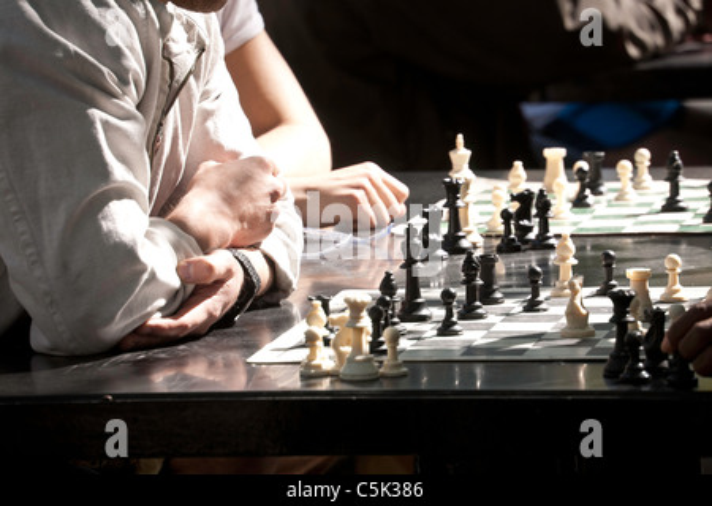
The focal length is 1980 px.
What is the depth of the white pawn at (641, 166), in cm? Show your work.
Opposite edges: (643, 147), (642, 190)
Physical size ≈ 6.9 cm
Size in the image = √((643 - 642)² + (190 - 147)²) = 43 px
Distance from the camera = focal length · physical size / size in the image = 1980 · 6.9 / 43 = 317.7 cm
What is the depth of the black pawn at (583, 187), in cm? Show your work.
Opposite edges: (580, 166), (582, 208)
Physical size ≈ 6.4 cm
Size in the image = √((582 - 580)² + (208 - 166)²) = 42 px
Distance from the camera = focal length · physical size / size in the image = 1980 · 6.4 / 42 = 301.7 cm
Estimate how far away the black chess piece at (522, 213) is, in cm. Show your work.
Opposite edges: (524, 189), (524, 246)
Physical size ≈ 7.8 cm
Size in the image = 246 - 189 = 57 px
Distance from the camera = focal length · physical size / size in the image = 1980 · 7.8 / 57 = 270.9 cm
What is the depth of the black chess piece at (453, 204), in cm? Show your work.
Opposite edges: (455, 178), (455, 254)
Physical size ≈ 10.2 cm
Size in the image = 254 - 178 = 76 px
Distance from the camera = focal length · physical size / size in the image = 1980 · 10.2 / 76 = 265.7 cm
